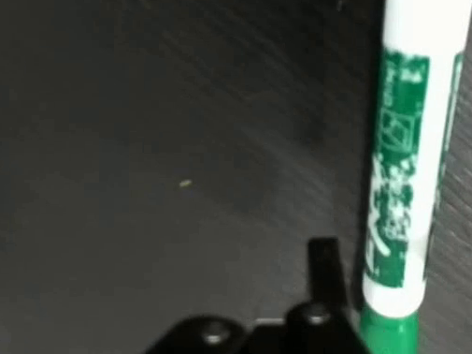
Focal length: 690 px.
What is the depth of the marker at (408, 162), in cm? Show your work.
Actual size ≈ 1.8 cm
Endpoints: (368, 158), (442, 166)
Apparent size = √((442 − 368)² + (166 − 158)²) = 74 px
Depth = focal length × actual size / apparent size = 690 × 1.8 / 74 = 16.8 cm
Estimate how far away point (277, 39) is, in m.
0.162
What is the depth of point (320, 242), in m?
0.160
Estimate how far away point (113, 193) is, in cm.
18.5
